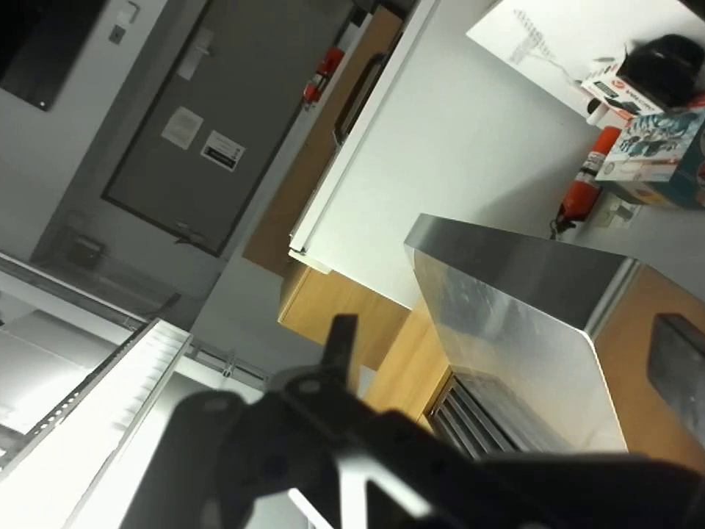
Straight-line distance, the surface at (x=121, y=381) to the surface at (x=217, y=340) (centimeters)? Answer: ~143.8cm
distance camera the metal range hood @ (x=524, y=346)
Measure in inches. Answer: 23.4in, roughly.
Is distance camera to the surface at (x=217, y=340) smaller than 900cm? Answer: Yes.
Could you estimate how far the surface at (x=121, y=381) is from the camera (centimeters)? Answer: Estimated at 214.4cm.
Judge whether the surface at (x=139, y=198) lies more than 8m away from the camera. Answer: No.
